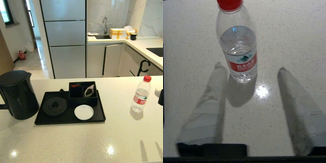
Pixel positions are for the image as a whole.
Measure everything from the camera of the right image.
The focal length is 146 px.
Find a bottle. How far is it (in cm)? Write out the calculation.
Position in the image: (238, 52)
Edges: (219, 42), (256, 40)
Size in pixels = √((256 − 219)² + (42 − 40)²) = 37 px
Actual size ≈ 6.2 cm
Depth = focal length × actual size ÷ size in pixels = 146 × 6.2 ÷ 37 = 24.5 cm
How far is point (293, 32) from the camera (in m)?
0.392
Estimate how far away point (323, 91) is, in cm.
32.2
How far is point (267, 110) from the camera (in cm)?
31.8
